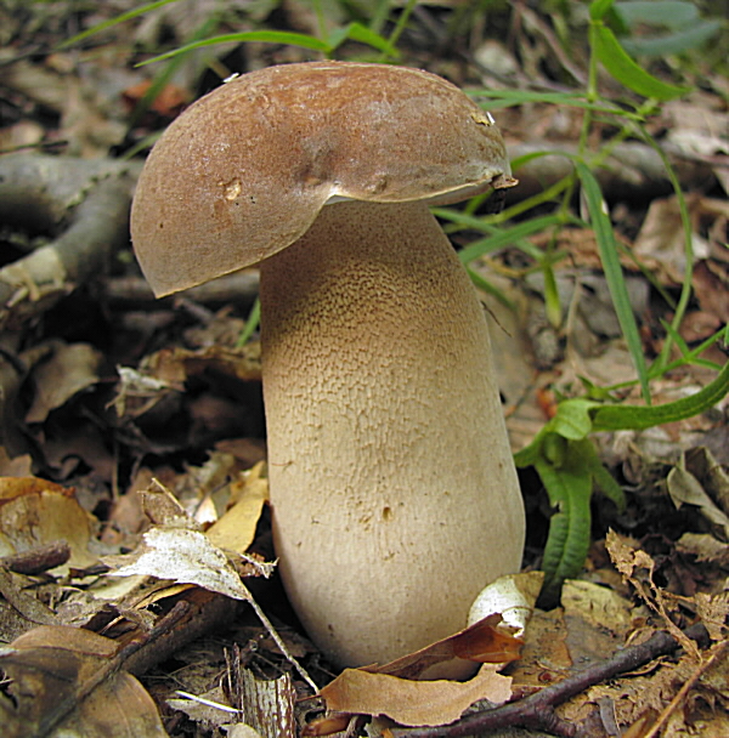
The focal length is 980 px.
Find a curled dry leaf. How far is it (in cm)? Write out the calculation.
Position in the image: (420, 693)
Edge pixels: (304, 732), (518, 652)
Apparent size = sqrt((518 - 304)^2 + (732 - 652)^2) = 228 px
Physical size ≈ 4.7 cm
Depth = focal length * physical size / apparent size = 980 * 4.7 / 228 = 20.2 cm
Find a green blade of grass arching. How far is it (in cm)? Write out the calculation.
Position in the image: (614, 271)
Edge pixels: (582, 162), (648, 402)
Apparent size = sqrt((648 - 582)^2 + (402 - 162)^2) = 249 px
Physical size ≈ 6.4 cm
Depth = focal length * physical size / apparent size = 980 * 6.4 / 249 = 25.2 cm
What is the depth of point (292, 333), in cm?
22.5
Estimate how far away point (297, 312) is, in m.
0.224
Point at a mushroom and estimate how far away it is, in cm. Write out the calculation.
Position in the image: (355, 334)
Edge pixels: (292, 67), (423, 645)
Apparent size = sqrt((423 - 292)^2 + (645 - 67)^2) = 593 px
Physical size ≈ 13.3 cm
Depth = focal length * physical size / apparent size = 980 * 13.3 / 593 = 22.0 cm
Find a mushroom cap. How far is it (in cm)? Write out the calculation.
Position in the image: (303, 160)
Edge pixels: (131, 215), (485, 113)
Apparent size = sqrt((485 - 131)^2 + (215 - 113)^2) = 368 px
Physical size ≈ 7.5 cm
Depth = focal length * physical size / apparent size = 980 * 7.5 / 368 = 20.0 cm
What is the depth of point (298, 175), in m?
0.197
